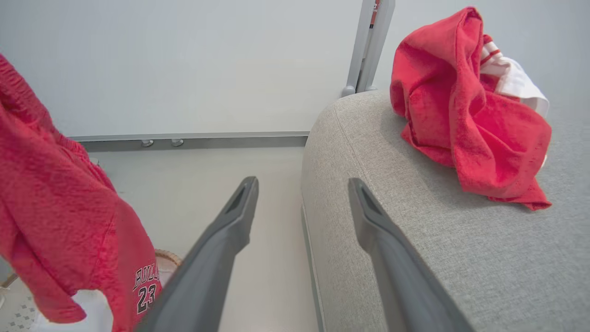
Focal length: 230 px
Can you estimate how long the clothing located at 453,126 is, in centimetres? Write numbers in words.
Twenty-one centimetres.
How far does the clothing located at 453,126 lie from the point of view of this shot, in centimetres? Write numbers in words.
Nineteen centimetres.
